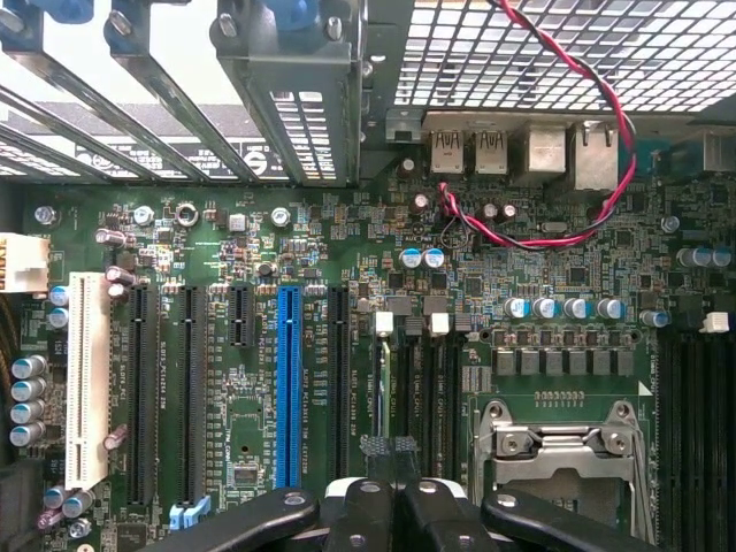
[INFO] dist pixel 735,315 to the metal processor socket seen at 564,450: 9.1 centimeters
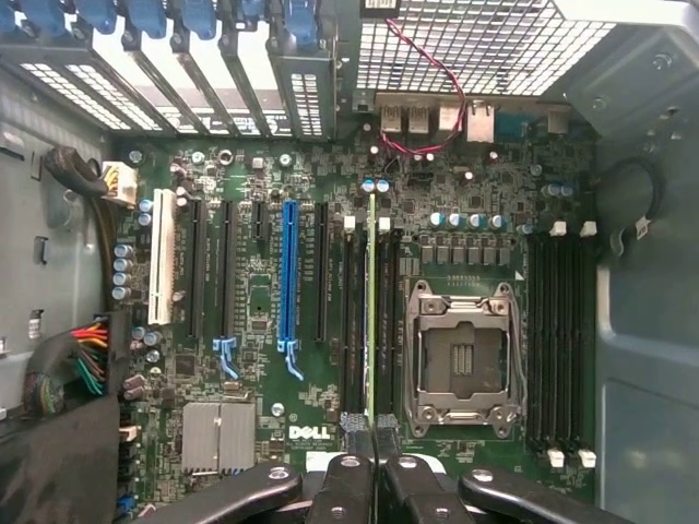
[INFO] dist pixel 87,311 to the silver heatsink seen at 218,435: 11.2 centimeters
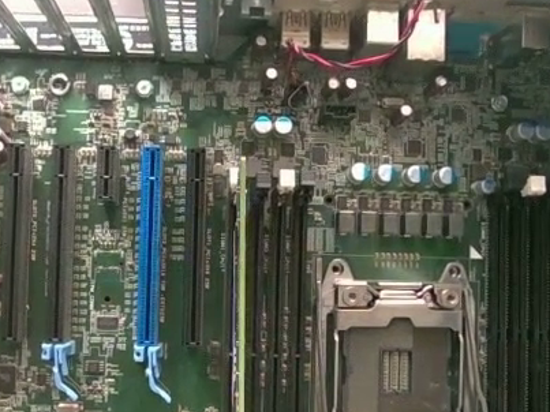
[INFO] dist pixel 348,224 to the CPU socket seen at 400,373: 7.3 centimeters
